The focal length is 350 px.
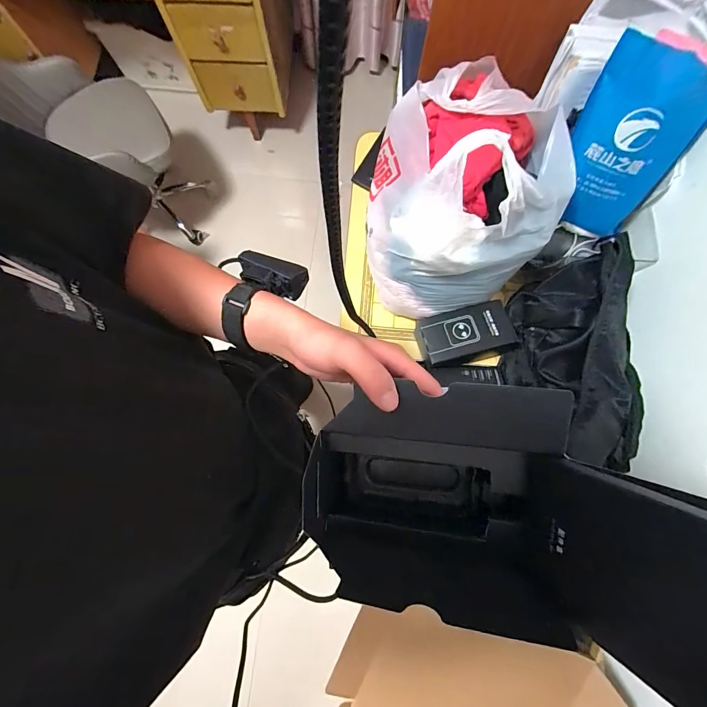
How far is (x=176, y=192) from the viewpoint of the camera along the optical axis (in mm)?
1563

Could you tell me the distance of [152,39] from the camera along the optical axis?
1578 millimetres

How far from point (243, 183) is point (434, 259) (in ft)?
5.258

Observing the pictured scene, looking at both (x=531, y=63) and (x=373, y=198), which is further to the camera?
(x=531, y=63)

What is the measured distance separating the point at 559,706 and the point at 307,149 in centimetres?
196.3

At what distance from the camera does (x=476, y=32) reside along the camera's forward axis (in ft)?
2.368

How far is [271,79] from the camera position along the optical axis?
1384 mm

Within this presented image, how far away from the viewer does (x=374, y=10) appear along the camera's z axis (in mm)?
1576

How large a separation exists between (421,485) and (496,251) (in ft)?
1.346

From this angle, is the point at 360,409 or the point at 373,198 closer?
the point at 360,409

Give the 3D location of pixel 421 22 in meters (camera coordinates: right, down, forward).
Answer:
(0.190, -0.926, 0.968)

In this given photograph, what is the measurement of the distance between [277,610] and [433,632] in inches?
11.40

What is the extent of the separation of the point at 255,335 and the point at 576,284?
25.68 inches

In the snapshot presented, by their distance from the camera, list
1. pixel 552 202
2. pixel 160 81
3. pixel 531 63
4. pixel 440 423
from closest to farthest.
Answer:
pixel 440 423
pixel 552 202
pixel 531 63
pixel 160 81

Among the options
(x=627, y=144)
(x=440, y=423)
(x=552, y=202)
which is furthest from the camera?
(x=627, y=144)

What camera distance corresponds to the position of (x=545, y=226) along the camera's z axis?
1.826 feet

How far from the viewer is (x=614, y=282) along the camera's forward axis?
1.927 feet

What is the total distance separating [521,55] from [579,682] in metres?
1.171

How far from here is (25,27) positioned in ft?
4.220

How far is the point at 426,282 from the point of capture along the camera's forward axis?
640 mm

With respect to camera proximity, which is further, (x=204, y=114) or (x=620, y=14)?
(x=204, y=114)

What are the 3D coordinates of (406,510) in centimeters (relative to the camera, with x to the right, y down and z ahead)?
(4.7, 13.7, 30.7)

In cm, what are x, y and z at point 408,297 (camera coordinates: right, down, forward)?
(11.0, -11.2, 69.2)
